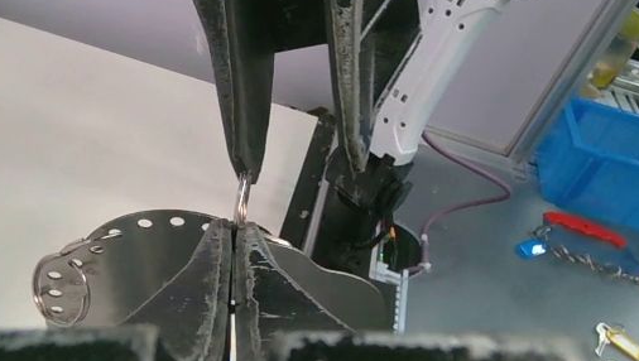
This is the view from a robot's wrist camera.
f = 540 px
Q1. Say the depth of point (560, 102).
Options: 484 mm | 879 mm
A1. 879 mm

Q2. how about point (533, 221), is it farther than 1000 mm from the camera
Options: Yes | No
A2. No

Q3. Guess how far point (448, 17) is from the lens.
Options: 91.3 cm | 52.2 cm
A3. 52.2 cm

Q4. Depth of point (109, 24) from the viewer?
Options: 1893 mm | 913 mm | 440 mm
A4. 913 mm

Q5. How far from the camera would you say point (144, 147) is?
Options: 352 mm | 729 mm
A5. 729 mm

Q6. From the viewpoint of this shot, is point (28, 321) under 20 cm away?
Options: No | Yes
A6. No

